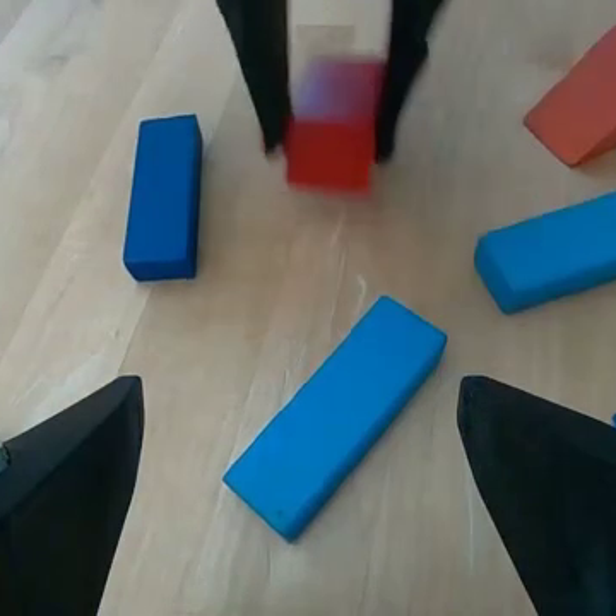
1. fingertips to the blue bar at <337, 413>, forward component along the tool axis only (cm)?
4.4 centimetres.
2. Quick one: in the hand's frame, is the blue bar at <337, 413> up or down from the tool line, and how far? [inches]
The gripper should go 1.0 inches down.
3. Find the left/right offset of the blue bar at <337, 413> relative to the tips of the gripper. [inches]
Approximately 0.6 inches to the right.
